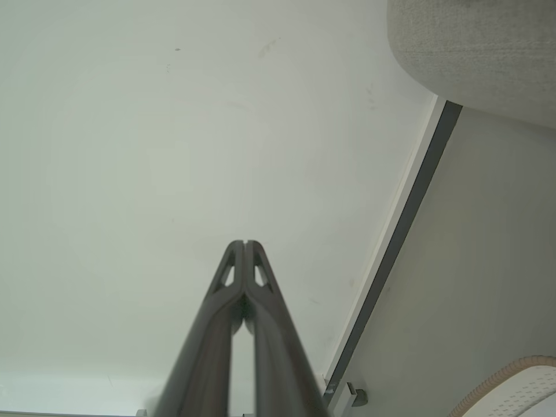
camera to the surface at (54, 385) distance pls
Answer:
Roughly 86.6 cm from the viewpoint.
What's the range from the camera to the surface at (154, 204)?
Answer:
I'd estimate 63.7 cm.
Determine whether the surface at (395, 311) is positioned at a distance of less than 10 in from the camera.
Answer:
no
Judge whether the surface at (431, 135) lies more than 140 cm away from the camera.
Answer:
no
